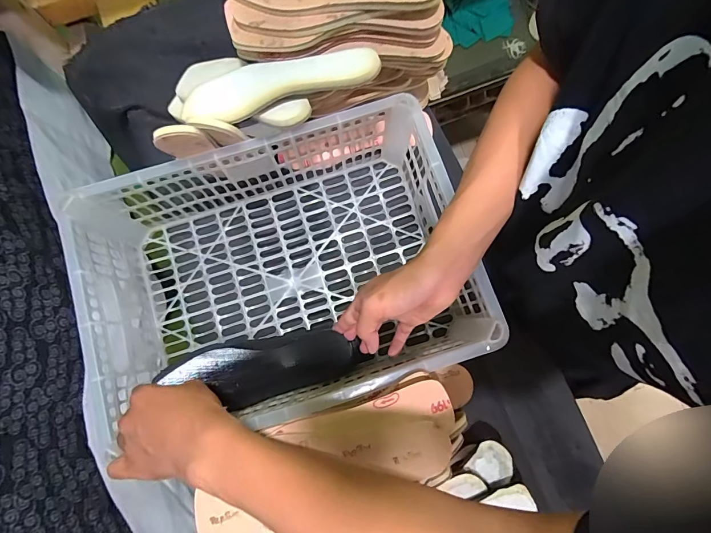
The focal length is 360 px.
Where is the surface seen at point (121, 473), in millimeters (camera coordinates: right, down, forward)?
(-218, 193, 339)

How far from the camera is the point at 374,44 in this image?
0.445m

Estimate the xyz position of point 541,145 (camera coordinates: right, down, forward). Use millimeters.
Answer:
(159, -104, 312)

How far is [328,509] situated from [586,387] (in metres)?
0.432

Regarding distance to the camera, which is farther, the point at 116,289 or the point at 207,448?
the point at 116,289

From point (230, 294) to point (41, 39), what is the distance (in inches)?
21.10

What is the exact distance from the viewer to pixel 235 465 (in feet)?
0.943

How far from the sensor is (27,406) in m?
0.454

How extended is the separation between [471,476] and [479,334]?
0.615 feet

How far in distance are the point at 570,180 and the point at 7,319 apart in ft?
2.119

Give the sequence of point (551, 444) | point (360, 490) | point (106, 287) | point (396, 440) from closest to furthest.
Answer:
point (360, 490), point (396, 440), point (106, 287), point (551, 444)

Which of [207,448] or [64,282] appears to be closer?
[207,448]

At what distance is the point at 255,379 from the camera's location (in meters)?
0.532

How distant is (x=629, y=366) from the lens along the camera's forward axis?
27.5 centimetres

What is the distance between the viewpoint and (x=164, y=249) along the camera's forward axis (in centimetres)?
54.3

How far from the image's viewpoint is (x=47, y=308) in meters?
0.509

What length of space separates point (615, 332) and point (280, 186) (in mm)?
452

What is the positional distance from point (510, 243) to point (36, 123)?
0.813 m

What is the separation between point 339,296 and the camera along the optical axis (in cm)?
53.4

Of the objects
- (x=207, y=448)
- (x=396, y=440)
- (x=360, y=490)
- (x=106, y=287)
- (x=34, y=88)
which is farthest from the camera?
(x=34, y=88)

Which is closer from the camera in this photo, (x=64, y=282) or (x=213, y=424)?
(x=213, y=424)

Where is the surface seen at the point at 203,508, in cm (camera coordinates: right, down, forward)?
(-14.1, 22.6, 33.9)

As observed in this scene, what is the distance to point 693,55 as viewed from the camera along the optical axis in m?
0.187
